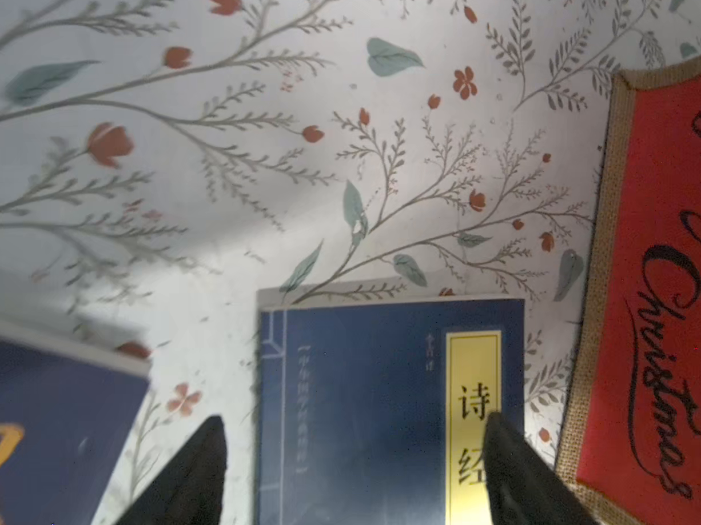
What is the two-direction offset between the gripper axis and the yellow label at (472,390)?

It's 60 mm to the right and 70 mm down in the gripper's frame.

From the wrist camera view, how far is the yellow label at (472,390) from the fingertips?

116 mm from the fingertips.

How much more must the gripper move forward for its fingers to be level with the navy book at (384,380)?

Approx. 62 mm.

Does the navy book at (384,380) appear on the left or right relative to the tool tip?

I'm going with right.

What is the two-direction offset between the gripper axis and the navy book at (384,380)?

To line the gripper up with the navy book at (384,380) in its own frame, it should move 15 mm to the right and 54 mm down.

